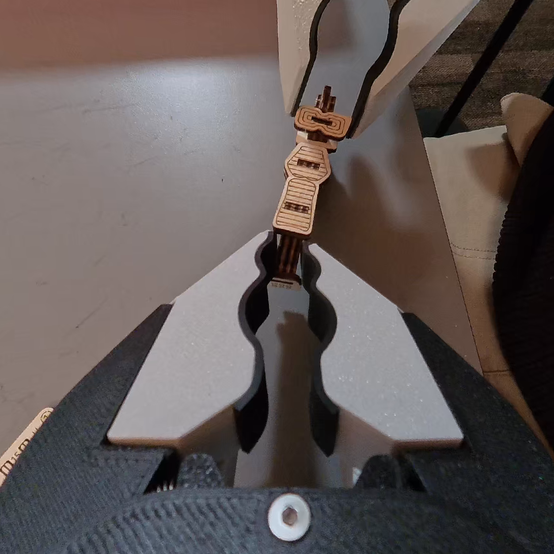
Need to know the nearer one: the spot at (502,472) or the spot at (362,173). The spot at (502,472)
What is the distance between the grey table @ (55,218) and the small wooden model @ (296,204), measured point to point (cm)? 12.6 centimeters
Hey, which is nearer the camera, the small wooden model @ (296,204) or the grey table @ (55,218)? The small wooden model
Work out how far the spot at (460,136) is from the camera's viewpoint. Use cm. 31.2 centimeters
What depth would a depth sensor at the camera report for the spot at (100,146) (cm)? 19.5 centimeters
Along the viewing direction, how far away is the spot at (260,33) (cm)? 21.6 centimeters
